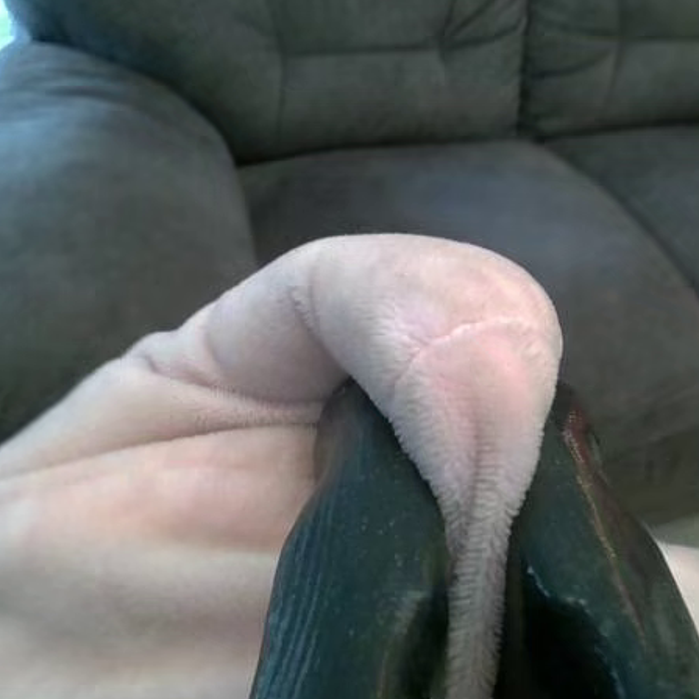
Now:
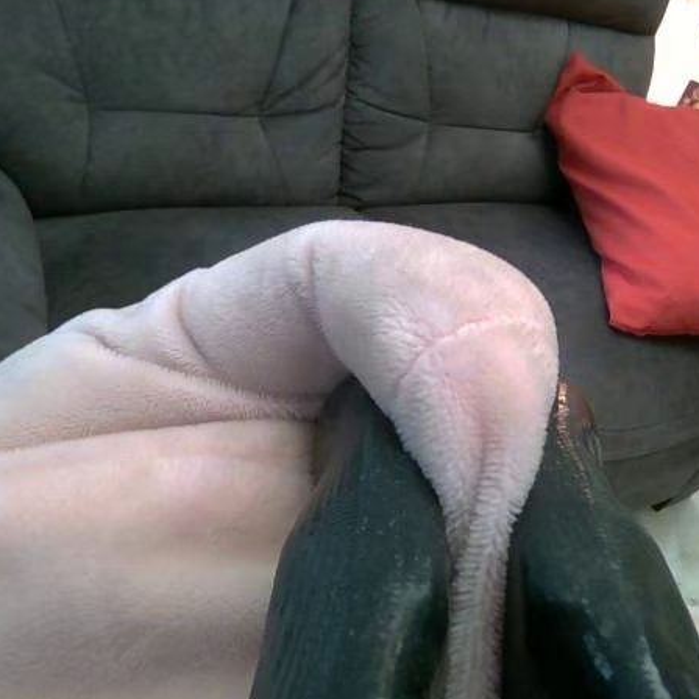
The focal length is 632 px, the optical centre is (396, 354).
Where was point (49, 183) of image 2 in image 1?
[248, 131]
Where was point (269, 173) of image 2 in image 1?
[449, 108]
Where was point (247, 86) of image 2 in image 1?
[428, 18]
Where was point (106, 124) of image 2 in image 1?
[297, 69]
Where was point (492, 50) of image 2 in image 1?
out of view
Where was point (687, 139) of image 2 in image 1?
out of view
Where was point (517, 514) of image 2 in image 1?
on the gripper
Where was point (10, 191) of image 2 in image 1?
[216, 140]
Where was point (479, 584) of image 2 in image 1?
moved
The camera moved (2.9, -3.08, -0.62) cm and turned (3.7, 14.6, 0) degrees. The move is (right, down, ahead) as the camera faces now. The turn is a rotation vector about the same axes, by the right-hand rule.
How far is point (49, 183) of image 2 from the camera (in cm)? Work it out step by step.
In image 1: (248, 131)
Lens distortion: small
With the camera's turn undone = (248, 131) rotated by (-3.7, -14.6, 0) degrees = (69, 157)
Disparity in y = 157 - 183 = -26 px
Pixels from centre = 157 - 354 = -197 px
Depth = (focal length × move down - pixels from centre × move ahead) / disparity = (632 × (-3.08) - (-197) × (-0.62)) / (-26) = (-1946.56 - 122.14) / (-26) = -2068.7 / (-26) = 79.6 cm
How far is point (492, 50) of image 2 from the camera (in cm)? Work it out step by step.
In image 1: out of view, so can't triangulate
Depth ≈ 104.7 cm
